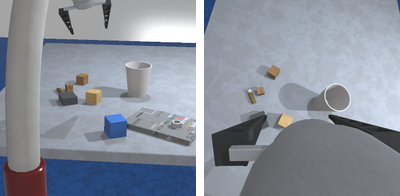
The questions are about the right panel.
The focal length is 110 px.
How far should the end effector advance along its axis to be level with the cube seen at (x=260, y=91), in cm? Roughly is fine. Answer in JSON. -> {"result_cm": 21}
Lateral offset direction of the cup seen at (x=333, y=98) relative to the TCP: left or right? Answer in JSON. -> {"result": "right"}
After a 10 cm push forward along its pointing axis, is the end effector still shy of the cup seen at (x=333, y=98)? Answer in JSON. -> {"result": true}
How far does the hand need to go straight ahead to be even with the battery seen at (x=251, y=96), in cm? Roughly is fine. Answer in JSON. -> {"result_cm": 21}
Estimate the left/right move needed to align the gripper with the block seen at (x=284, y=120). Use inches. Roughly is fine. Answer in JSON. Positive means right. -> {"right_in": -1}
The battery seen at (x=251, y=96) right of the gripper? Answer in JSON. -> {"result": false}
